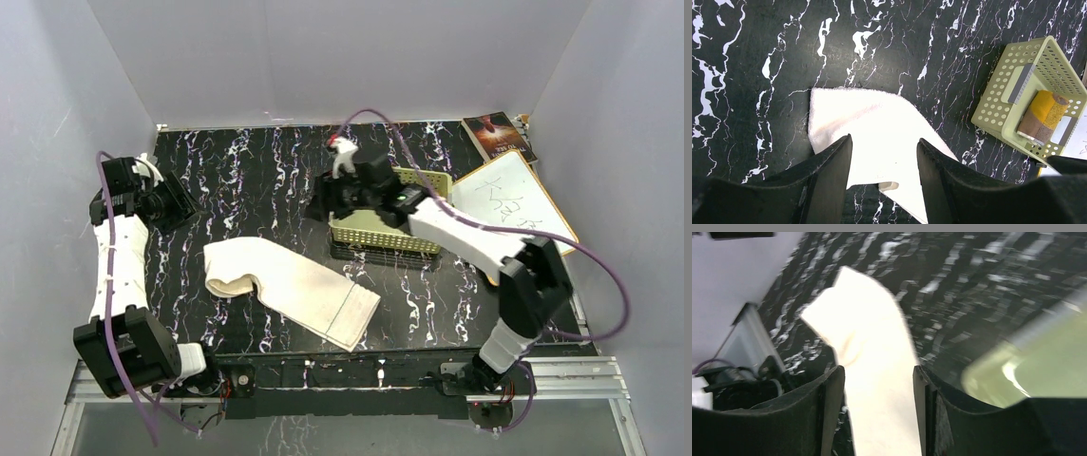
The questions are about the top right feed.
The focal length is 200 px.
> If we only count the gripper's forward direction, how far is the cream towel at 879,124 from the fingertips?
0.11 m.
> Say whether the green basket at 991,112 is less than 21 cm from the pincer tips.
No.
